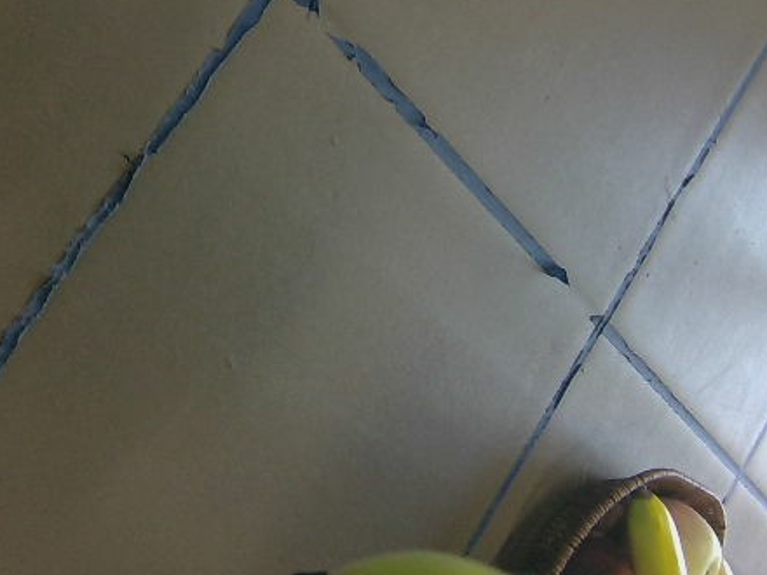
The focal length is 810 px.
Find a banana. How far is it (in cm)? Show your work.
Pixel: (654, 535)
Edges: (632, 552), (680, 543)
Apparent size = √((680 - 632)² + (552 - 543)²) = 49 px
Real size ≈ 3.8 cm
Distance = focal length × real size / apparent size = 810 × 3.8 / 49 = 62.8 cm
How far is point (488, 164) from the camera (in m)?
0.497
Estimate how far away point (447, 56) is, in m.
0.452
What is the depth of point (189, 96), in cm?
36.1
